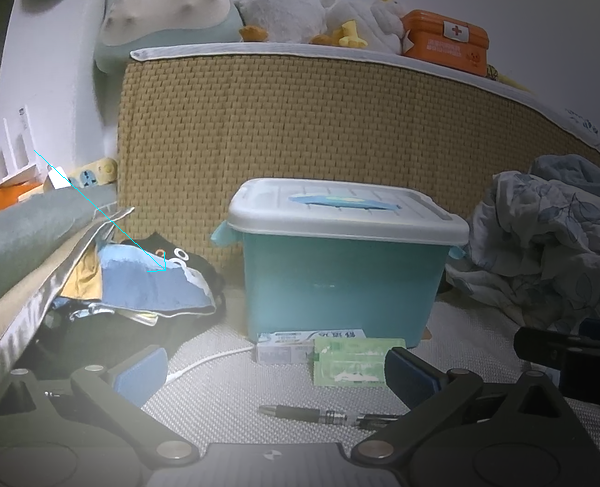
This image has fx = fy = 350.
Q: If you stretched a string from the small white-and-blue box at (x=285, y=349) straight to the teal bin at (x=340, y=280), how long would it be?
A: 9.4 centimeters
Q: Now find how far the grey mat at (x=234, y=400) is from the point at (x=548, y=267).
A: 42.8 centimeters
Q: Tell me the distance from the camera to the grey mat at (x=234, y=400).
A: 29.0 centimeters
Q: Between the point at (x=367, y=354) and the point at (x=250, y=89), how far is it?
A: 46.4 centimeters
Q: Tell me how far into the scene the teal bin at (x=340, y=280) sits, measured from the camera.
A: 36.2 centimeters
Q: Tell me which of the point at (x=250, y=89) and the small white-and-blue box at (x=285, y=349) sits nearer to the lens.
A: the small white-and-blue box at (x=285, y=349)
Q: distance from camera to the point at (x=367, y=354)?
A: 34.6 centimeters
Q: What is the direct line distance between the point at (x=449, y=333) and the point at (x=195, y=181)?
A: 47.0 centimeters
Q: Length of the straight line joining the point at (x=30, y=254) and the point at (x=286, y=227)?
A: 28.8 centimeters
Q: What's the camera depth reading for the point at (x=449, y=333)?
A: 43.9 centimeters
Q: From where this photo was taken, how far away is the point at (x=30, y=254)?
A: 29.9 centimeters
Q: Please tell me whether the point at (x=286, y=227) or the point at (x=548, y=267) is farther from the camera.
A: the point at (x=548, y=267)
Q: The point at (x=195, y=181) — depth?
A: 57.0 centimeters
